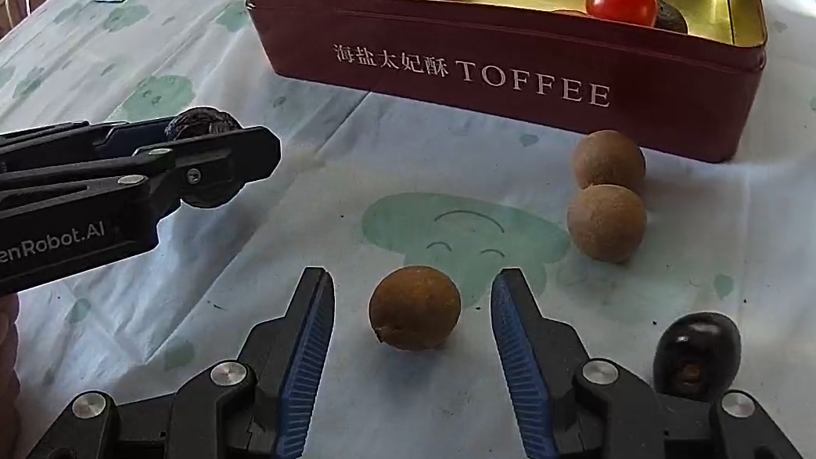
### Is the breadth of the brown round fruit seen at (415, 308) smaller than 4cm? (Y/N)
Y

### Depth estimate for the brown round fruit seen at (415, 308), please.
Approximately 11.9cm

